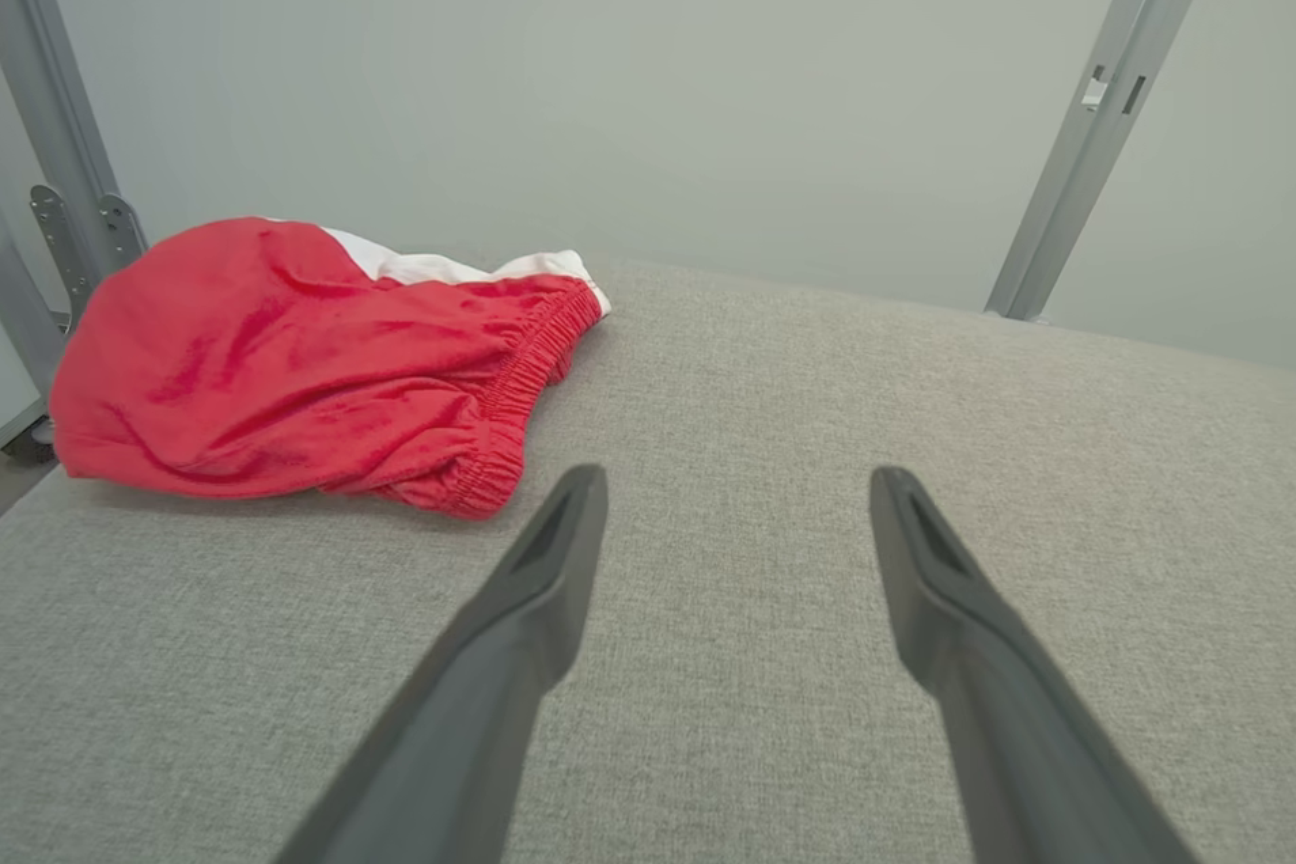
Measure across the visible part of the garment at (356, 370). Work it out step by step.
True span ≈ 18.2 cm
Edges: (69, 339), (540, 390)
Span in pixels = √((540 - 69)² + (390 - 339)²) = 474 px
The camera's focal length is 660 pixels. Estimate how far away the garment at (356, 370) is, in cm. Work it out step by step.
Depth = focal length × true span / span in pixels = 660 × 18.2 / 474 = 25.3 cm
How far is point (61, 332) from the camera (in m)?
0.653
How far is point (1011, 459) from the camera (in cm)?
30.6
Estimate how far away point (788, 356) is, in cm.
35.3
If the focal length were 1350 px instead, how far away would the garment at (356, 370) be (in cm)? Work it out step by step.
Depth = focal length × true span / span in pixels = 1350 × 18.2 / 474 = 51.8 cm
